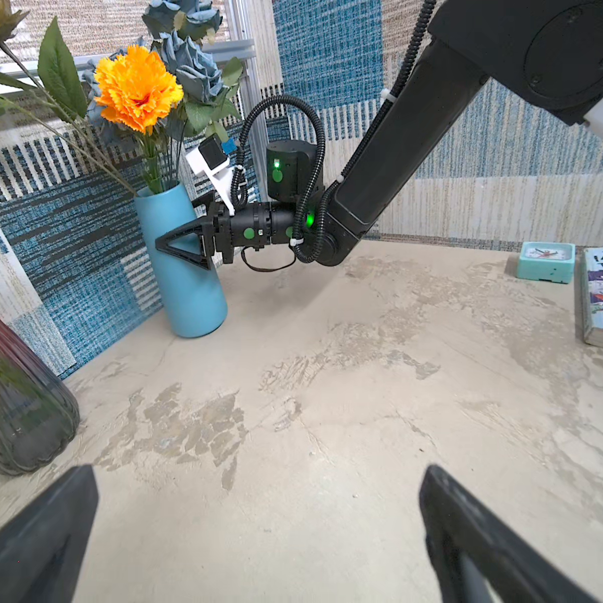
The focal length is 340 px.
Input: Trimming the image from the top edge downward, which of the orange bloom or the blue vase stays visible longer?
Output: the blue vase
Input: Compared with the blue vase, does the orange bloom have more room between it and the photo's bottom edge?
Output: yes
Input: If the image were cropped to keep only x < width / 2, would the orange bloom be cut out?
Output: no
